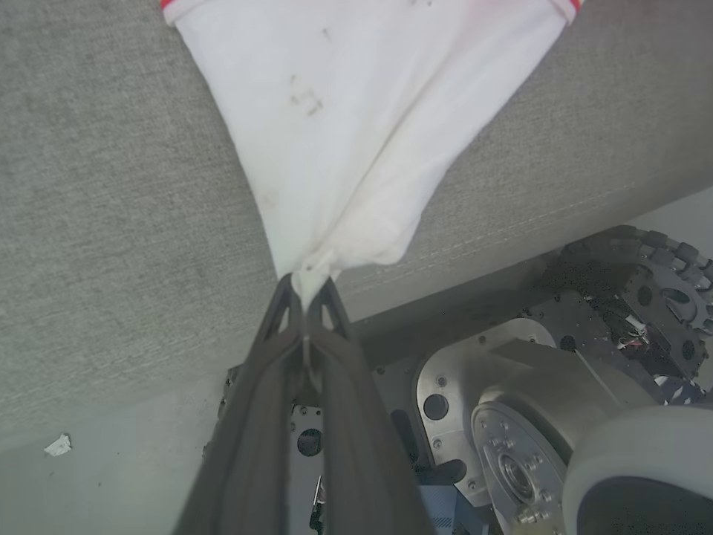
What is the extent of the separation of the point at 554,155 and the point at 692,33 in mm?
107

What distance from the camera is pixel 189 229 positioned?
0.137 m

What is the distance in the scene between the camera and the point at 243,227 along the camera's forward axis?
146mm

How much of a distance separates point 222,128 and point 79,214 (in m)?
0.059

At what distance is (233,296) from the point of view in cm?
15.9

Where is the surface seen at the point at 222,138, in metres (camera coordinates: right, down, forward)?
(-0.050, -0.048, 0.130)

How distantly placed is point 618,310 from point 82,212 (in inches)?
26.36

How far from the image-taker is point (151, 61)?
0.117 meters

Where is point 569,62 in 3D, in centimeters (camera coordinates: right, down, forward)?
(9.9, -9.5, 17.1)

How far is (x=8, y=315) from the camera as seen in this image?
123 millimetres

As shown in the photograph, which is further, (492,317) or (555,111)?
(492,317)

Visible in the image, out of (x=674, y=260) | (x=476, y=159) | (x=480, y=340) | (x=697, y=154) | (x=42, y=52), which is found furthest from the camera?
(x=674, y=260)

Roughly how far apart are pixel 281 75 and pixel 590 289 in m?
0.598

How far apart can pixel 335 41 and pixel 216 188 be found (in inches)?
2.62

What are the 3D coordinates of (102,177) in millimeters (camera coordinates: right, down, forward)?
(-88, -32, 118)

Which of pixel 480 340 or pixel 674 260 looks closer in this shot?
pixel 480 340

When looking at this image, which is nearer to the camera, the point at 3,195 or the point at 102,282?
the point at 3,195

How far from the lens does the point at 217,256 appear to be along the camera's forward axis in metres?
0.147

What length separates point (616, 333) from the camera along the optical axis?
0.601 metres

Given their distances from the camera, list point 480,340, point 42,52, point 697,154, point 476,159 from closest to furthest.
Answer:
point 42,52 < point 476,159 < point 697,154 < point 480,340

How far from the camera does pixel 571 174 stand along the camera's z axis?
0.649 ft

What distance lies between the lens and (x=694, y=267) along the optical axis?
54.2 centimetres

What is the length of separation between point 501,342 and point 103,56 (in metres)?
0.496
